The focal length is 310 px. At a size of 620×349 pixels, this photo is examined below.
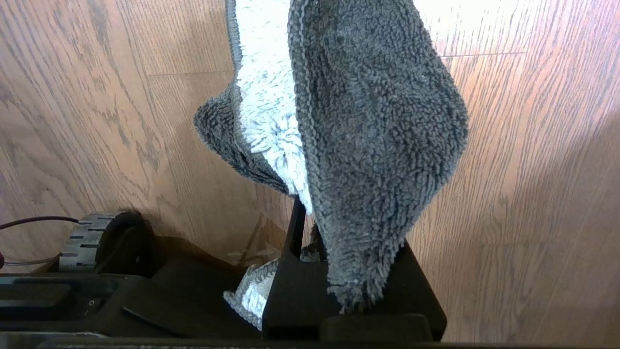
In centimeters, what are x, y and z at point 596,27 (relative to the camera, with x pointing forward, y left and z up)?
(39.7, -36.4, 19.1)

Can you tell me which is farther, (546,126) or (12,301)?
(546,126)

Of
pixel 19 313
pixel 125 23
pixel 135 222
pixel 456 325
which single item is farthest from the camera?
pixel 456 325

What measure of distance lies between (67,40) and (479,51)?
0.542 meters

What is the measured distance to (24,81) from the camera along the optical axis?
43.0 centimetres

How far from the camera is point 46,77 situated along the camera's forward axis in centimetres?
42.8

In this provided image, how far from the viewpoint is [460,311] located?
2.039 feet

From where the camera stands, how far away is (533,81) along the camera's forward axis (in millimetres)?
423

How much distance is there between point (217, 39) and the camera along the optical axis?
0.403 meters

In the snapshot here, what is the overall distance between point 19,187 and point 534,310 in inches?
38.55

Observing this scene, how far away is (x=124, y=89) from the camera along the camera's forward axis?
43.4 cm

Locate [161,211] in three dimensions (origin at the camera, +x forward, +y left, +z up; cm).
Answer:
(52.2, 25.5, -5.9)

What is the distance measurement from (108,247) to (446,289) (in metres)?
0.576

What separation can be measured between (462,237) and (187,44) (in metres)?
0.522

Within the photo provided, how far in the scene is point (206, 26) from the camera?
39.7 centimetres

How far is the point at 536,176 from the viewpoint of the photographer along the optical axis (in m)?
0.492

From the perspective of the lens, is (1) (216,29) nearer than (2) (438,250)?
Yes
